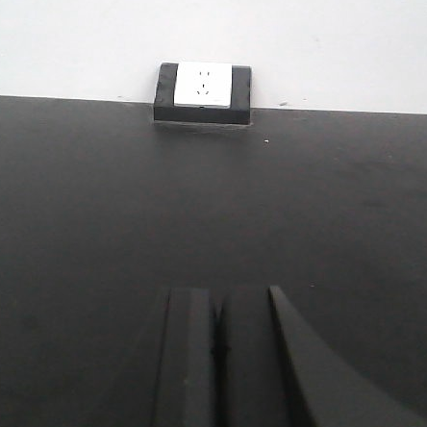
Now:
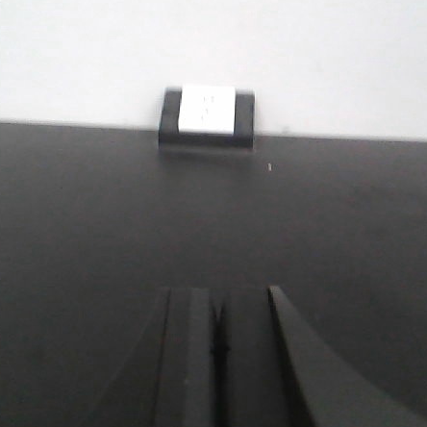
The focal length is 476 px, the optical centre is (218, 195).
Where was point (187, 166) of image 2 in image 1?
[183, 141]
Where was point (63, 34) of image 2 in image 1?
[55, 5]
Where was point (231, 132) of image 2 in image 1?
[227, 106]
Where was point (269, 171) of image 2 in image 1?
[267, 146]
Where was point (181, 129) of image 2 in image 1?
[176, 103]
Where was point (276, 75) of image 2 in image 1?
[273, 47]
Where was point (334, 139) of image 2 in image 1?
[331, 113]
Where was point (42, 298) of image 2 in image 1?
[39, 273]
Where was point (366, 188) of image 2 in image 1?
[364, 162]
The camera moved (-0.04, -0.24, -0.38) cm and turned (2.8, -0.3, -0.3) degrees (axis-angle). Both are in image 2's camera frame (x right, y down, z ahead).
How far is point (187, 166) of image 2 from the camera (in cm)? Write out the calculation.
Same point in image 1: (183, 141)
Lens distortion: small
Corrected for the turn = (183, 141) rotated by (-2.8, 0.3, 0.3) degrees = (186, 164)
Disparity in y = 164 - 166 = -2 px, too small to triangulate
Depth: about 66.9 cm
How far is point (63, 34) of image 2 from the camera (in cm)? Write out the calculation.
Same point in image 1: (55, 5)
Lens distortion: small
Corrected for the turn = (55, 5) rotated by (-2.8, 0.3, 0.3) degrees = (62, 31)
Disparity in y = 31 - 34 = -3 px, too small to triangulate
Depth: about 77.0 cm
